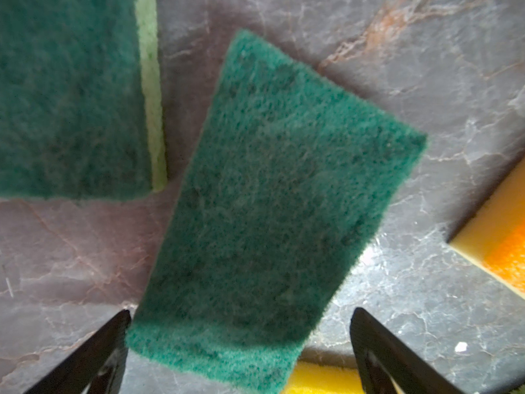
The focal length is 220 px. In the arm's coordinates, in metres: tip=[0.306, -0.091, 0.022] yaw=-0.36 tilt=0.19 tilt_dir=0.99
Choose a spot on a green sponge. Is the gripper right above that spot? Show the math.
Green sponge: at (303, 160)
Going straight down, the gripper lands at: (239, 323)
Gap right in the image ≈ 0.021 m
Gap up in the image ≈ 0.064 m
Image right, in the arm's axes = (cos(yaw), sin(yaw)) = (cos(-0.36), sin(-0.36)) = (0.936, -0.352)
Image up, in the arm's axes = (-sin(yaw), cos(yaw)) = (0.352, 0.936)
Move = gap right * image right + gap up * image up = 0.021 * (0.936, -0.352) + 0.064 * (0.352, 0.936) = (0.042, 0.053) m
Goal = tip + move = (0.306, -0.091) + (0.042, 0.053) = (0.348, -0.038) m
Length of the move = sqrt(0.042^2 + 0.053^2) = 0.068 m
Lined up (within 0.02 m)? 0.068 >= 0.02, so no
